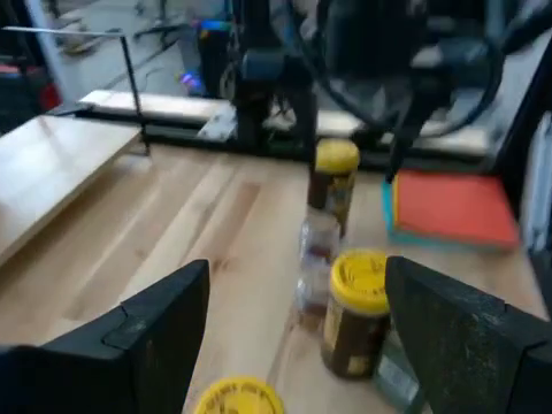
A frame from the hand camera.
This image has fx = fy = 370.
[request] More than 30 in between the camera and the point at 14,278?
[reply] Nope.
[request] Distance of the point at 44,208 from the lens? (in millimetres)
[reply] Somewhere near 414 mm.
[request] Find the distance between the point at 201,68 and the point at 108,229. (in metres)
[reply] That's roughly 2.114 m.
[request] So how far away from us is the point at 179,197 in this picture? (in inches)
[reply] 19.8 in.
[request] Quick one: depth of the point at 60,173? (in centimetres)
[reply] Depth: 46.6 cm.
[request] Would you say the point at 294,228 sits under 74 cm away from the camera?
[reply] Yep.
